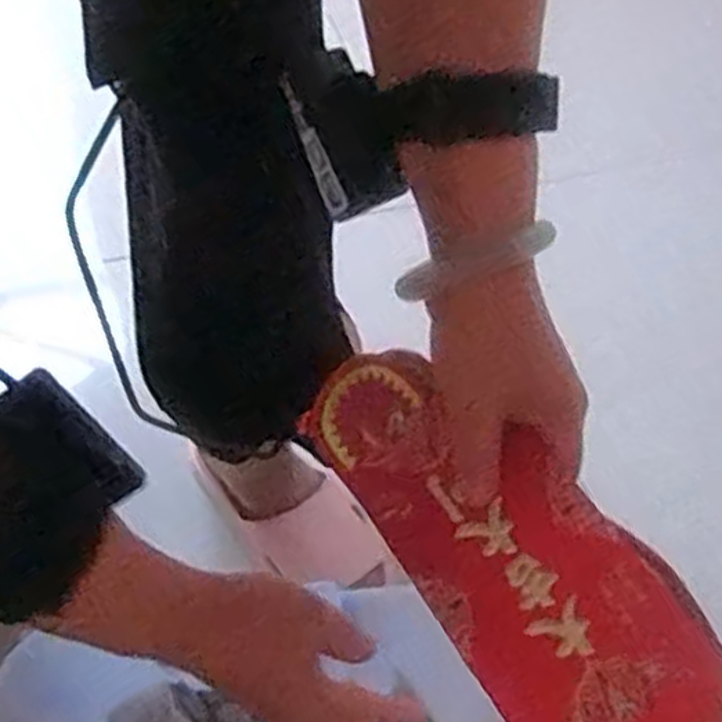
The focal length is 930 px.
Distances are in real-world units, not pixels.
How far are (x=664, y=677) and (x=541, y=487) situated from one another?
9.0 centimetres

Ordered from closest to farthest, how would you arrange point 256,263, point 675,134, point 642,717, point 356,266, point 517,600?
point 642,717 < point 517,600 < point 256,263 < point 356,266 < point 675,134

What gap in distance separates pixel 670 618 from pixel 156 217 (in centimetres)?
46.1

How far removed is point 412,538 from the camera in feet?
1.39

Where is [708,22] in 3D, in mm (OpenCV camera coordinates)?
(565, -548, 1529)

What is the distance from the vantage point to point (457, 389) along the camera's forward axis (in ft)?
1.36

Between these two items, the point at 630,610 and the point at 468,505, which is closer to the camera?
the point at 630,610

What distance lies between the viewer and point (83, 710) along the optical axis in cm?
51.3

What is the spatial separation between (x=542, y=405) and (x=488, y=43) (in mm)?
146

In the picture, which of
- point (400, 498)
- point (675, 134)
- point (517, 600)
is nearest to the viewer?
point (517, 600)

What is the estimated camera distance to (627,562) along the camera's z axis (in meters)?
0.37

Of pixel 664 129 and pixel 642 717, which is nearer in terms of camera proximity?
pixel 642 717

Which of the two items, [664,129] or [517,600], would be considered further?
[664,129]

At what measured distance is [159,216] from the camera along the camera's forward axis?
67.3 cm

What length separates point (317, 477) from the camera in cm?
80.8

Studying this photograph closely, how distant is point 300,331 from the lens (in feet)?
2.17

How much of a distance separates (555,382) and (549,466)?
0.04m

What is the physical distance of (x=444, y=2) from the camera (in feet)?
1.17

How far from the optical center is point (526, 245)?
0.39 meters

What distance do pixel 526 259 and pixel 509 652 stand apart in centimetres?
16.6

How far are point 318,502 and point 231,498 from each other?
7.5 centimetres

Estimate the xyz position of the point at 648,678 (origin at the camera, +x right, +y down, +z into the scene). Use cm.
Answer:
(11.3, 12.4, 35.6)

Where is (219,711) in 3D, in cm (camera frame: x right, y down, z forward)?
(-8.4, 20.7, 54.2)
